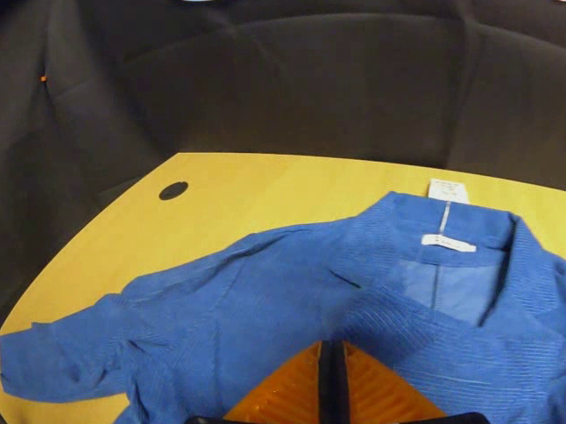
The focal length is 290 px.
Depth ordering question: pixel (448, 339) in front of pixel (336, 44) relative to the camera?

Yes.

Depth ordering question: pixel (200, 340) in front of pixel (346, 40) relative to the camera?

Yes.

Depth ordering question: pixel (187, 184) in front of pixel (400, 257) relative to the camera?

No.

If you measured straight from pixel (126, 324) to pixel (448, 339) with a ruler, what would you get?

28.3 cm.

Tell me if pixel (126, 324) is nearer to the camera than 10 cm.

No.

